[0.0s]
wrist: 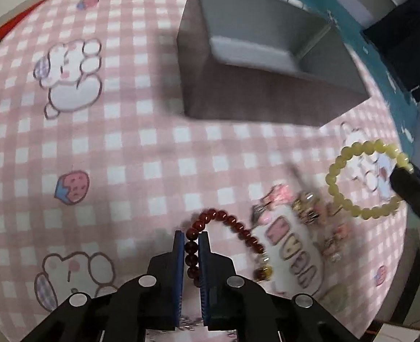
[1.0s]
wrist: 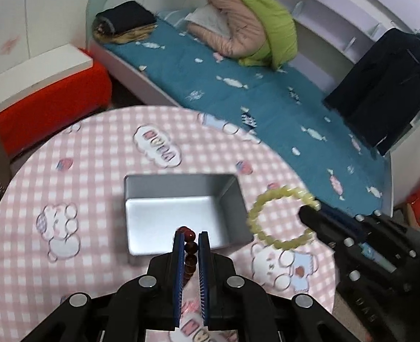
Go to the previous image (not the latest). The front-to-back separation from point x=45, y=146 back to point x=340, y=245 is 55 millimeters.
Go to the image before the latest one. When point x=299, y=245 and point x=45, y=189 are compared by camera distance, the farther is point x=299, y=245.
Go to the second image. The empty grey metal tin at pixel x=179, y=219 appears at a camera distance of 303 millimeters.
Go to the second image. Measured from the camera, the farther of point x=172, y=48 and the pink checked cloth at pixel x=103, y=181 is point x=172, y=48.
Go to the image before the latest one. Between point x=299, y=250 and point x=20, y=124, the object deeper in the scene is point x=299, y=250.
